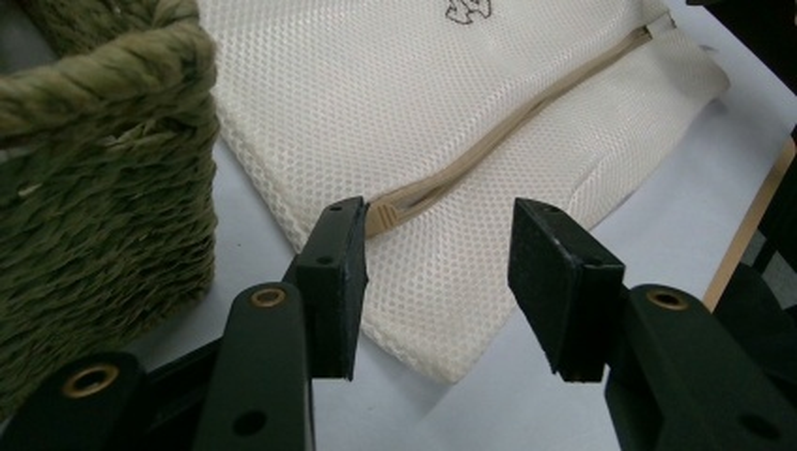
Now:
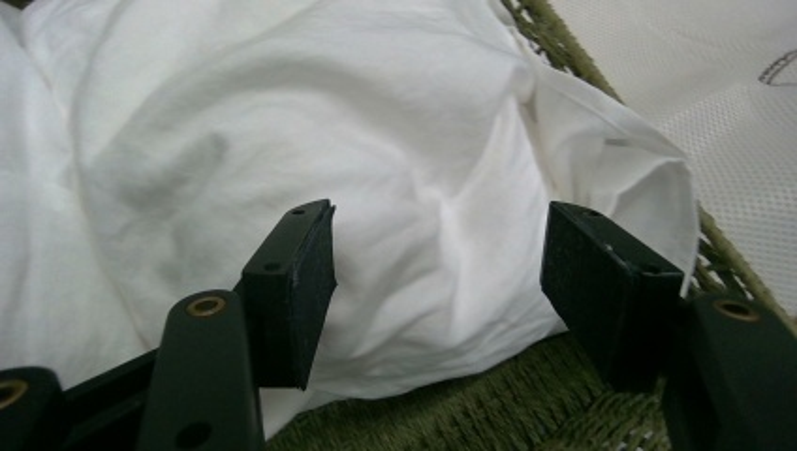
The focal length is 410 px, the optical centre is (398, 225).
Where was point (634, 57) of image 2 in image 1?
out of view
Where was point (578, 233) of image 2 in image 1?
on the gripper
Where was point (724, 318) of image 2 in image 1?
on the gripper
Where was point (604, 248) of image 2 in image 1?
on the gripper
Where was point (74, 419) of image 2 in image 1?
on the gripper
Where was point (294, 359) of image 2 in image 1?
on the gripper
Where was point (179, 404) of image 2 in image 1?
on the gripper
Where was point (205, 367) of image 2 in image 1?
on the gripper
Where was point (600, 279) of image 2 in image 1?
on the gripper
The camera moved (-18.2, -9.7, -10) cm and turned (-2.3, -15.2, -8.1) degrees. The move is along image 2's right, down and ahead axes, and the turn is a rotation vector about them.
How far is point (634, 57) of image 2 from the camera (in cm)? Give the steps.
Same point in image 1: out of view, so can't triangulate
Depth ≈ 35.8 cm
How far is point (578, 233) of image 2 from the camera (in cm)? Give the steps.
Same point in image 1: it moves with the camera, so can't triangulate
Depth ≈ 8.7 cm
